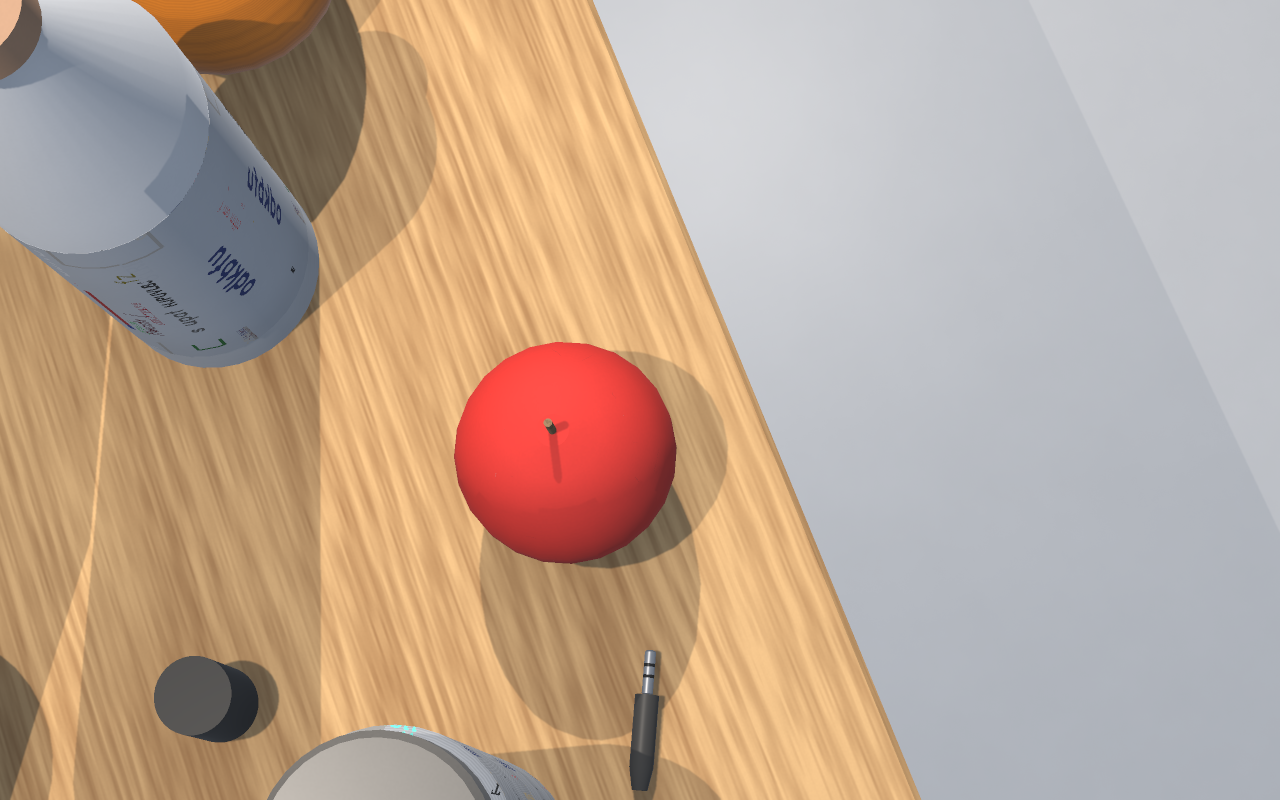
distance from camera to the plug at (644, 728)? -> 64.2 centimetres
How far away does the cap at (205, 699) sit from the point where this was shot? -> 63.2 centimetres
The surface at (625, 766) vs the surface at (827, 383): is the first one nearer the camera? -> yep
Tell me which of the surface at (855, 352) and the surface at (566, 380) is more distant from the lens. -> the surface at (855, 352)
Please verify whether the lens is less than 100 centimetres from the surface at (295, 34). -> yep
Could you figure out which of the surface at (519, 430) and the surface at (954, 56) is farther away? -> the surface at (954, 56)
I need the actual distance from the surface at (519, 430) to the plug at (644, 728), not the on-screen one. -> 10.4 centimetres
